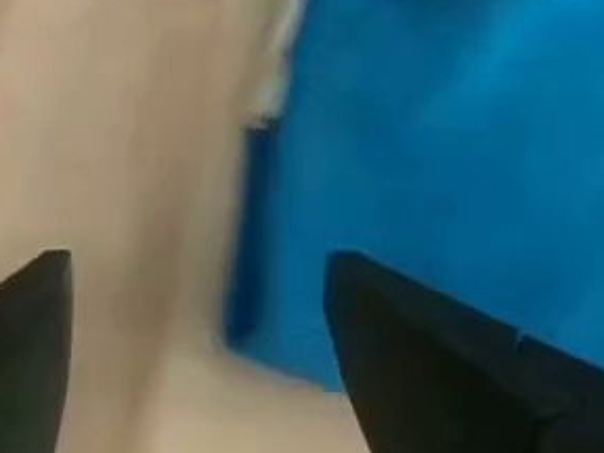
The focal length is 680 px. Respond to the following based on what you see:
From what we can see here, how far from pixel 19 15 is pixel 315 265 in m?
0.079

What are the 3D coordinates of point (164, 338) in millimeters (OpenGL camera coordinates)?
(-26, -21, -130)

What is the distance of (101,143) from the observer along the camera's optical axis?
0.131 m

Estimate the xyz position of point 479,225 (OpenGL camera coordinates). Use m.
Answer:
(0.036, 0.001, -0.155)

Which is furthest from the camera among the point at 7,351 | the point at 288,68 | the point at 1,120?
the point at 288,68

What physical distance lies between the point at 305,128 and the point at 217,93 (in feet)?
0.065

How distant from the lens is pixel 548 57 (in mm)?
168

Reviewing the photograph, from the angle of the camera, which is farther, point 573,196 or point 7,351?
point 573,196

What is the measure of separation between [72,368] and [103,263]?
20mm

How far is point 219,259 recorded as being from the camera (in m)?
0.136

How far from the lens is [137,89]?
135 mm

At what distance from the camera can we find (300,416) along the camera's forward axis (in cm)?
13.8

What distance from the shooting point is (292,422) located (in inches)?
5.39

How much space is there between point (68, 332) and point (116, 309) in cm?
3.3

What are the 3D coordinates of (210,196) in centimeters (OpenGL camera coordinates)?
(-1.9, 0.6, -13.8)

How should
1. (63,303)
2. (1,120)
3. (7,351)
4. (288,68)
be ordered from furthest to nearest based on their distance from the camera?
(288,68)
(1,120)
(63,303)
(7,351)

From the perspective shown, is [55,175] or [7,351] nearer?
[7,351]

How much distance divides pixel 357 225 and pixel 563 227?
1.87 inches

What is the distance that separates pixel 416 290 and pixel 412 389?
15mm

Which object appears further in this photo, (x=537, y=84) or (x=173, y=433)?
(x=537, y=84)

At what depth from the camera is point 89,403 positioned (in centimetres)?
12.3

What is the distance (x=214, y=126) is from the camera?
140mm

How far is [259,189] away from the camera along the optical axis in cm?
14.2
